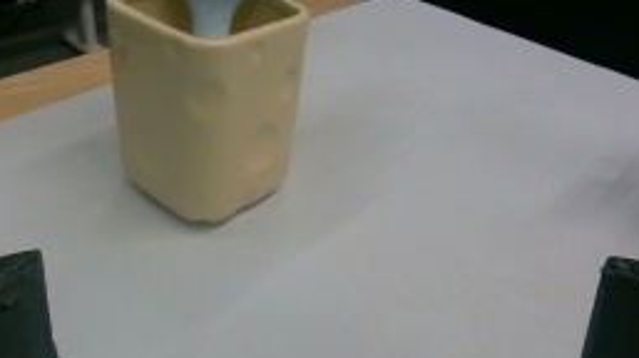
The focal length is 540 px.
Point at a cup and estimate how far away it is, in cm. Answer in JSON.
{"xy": [207, 105], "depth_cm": 25.6}
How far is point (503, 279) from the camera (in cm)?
31.0
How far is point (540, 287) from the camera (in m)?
0.31
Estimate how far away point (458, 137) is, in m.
0.42
